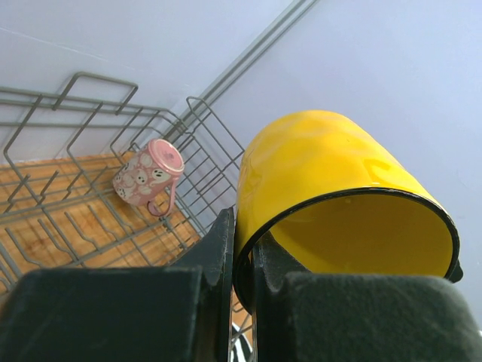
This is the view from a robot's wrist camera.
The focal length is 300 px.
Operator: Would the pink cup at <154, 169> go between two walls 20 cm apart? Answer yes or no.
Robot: Yes
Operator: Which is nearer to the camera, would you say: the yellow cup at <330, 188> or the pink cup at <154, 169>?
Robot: The closer one is the yellow cup.
